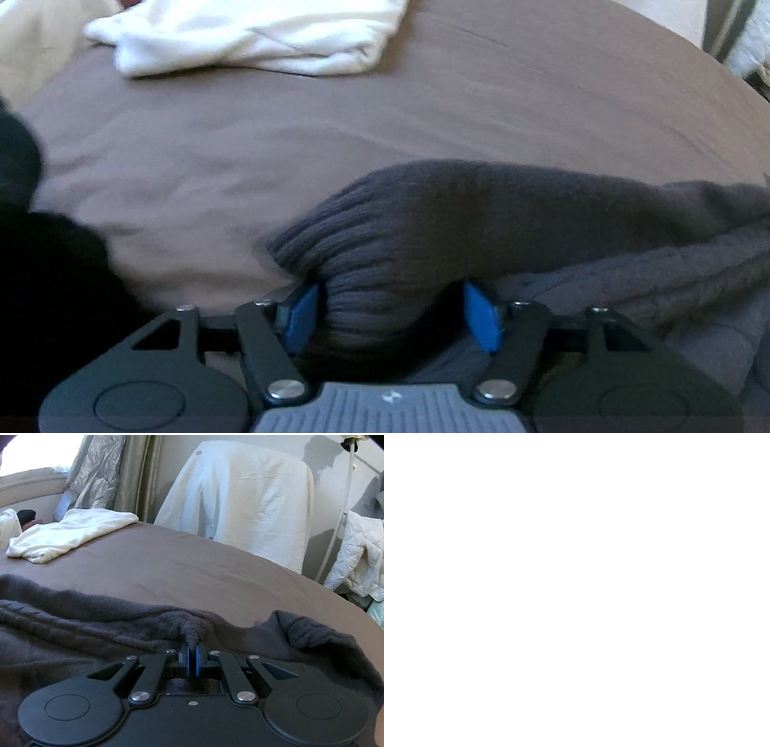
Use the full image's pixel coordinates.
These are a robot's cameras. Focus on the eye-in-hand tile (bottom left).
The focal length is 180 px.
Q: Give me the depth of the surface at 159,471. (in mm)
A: Around 1044 mm.
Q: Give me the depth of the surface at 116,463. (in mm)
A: Around 800 mm.
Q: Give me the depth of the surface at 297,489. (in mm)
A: Around 570 mm.
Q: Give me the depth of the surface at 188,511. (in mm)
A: Around 828 mm.
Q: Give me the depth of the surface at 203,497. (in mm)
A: Around 765 mm.
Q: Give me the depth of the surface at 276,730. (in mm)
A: Around 37 mm.
